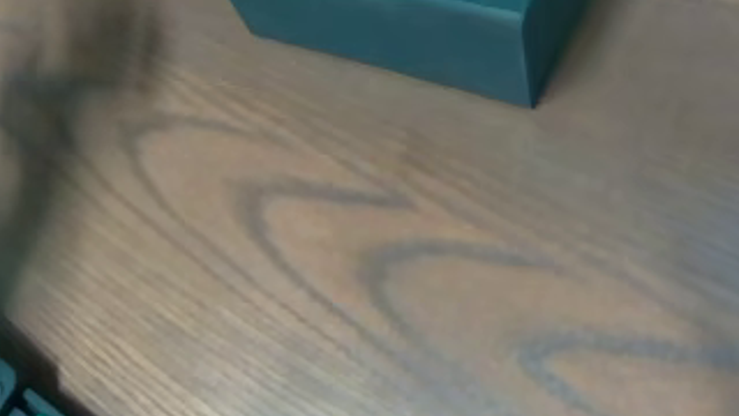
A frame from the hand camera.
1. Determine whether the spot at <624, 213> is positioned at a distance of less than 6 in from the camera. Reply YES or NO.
NO
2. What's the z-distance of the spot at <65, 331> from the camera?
18.3 in
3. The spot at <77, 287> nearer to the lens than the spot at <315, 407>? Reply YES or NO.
NO
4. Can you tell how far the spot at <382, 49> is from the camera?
18.0 in
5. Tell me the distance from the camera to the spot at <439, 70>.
17.6 in
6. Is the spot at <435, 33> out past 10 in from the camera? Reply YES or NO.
YES
